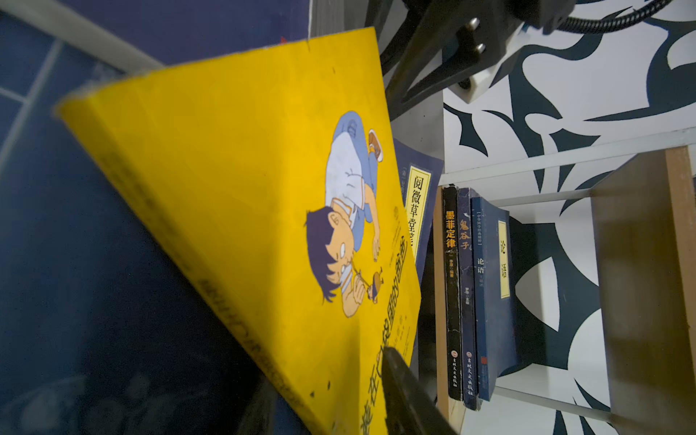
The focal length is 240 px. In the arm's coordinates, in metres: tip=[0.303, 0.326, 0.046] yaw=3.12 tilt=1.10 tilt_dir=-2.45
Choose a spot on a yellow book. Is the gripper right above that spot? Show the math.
Yellow book: at (243, 148)
Going straight down, the gripper lands at: (329, 359)
Gap right in the image ~ -0.047 m
Gap up in the image ~ 0.062 m
Image right, in the arm's axes = (cos(yaw), sin(yaw)) = (cos(3.12), sin(3.12)) = (-1.000, 0.022)
Image up, in the arm's axes = (-sin(yaw), cos(yaw)) = (-0.022, -1.000)
Move = gap right * image right + gap up * image up = -0.047 * (-1.000, 0.022) + 0.062 * (-0.022, -1.000) = (0.046, -0.063) m
New position = tip + move = (0.303, 0.326) + (0.046, -0.063) = (0.349, 0.263) m
Length of the move = sqrt(0.046**2 + (-0.063)**2) = 0.078 m
Lined up (within 0.02 m)? 0.078 >= 0.02, so no
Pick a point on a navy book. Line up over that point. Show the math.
Navy book: at (496, 348)
Going straight down, the gripper lands at: (329, 359)
Gap right in the image ~ 0.251 m
Gap up in the image ~ -0.054 m, after correcting for the viewing angle (in raw pixels, the point is above the landing spot)
Image right, in the arm's axes = (cos(yaw), sin(yaw)) = (cos(3.12), sin(3.12)) = (-1.000, 0.022)
Image up, in the arm's axes = (-sin(yaw), cos(yaw)) = (-0.022, -1.000)
Move = gap right * image right + gap up * image up = 0.251 * (-1.000, 0.022) + (-0.054) * (-0.022, -1.000) = (-0.250, 0.060) m
New position = tip + move = (0.303, 0.326) + (-0.250, 0.060) = (0.053, 0.386) m
Length of the move = sqrt((-0.250)**2 + 0.060**2) = 0.257 m
Lined up already (within 0.02 m)? 0.257 >= 0.02, so no
